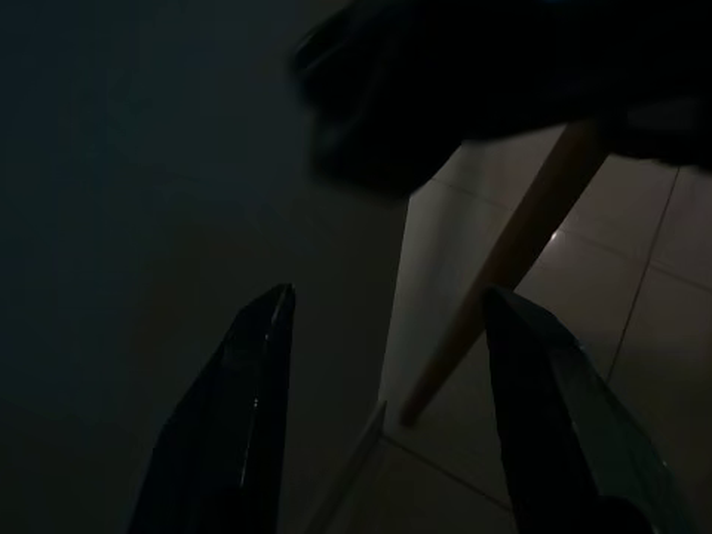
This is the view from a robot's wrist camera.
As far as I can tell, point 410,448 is 0.91 metres from the camera.
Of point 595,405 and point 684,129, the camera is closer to point 595,405.
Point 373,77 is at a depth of 0.09 metres.
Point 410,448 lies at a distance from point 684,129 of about 0.85 metres.
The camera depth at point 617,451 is 0.07 metres.
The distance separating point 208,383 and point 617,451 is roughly 0.05 metres.
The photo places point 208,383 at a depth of 0.08 metres.
